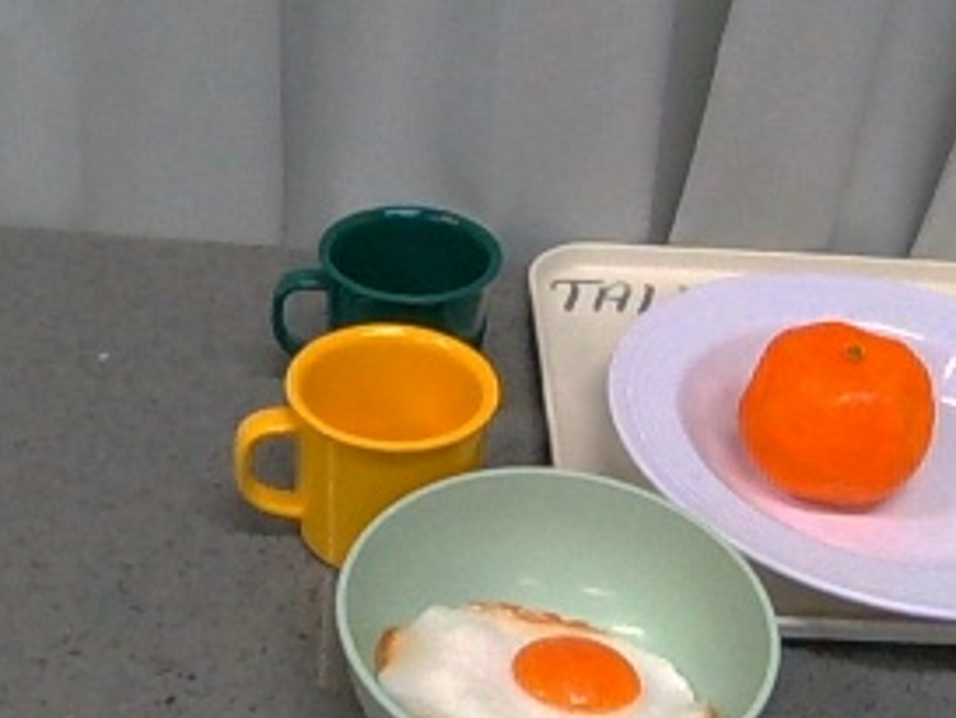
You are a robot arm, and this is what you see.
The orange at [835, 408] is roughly 7.2 cm across.
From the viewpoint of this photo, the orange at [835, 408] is 52.8 cm away.
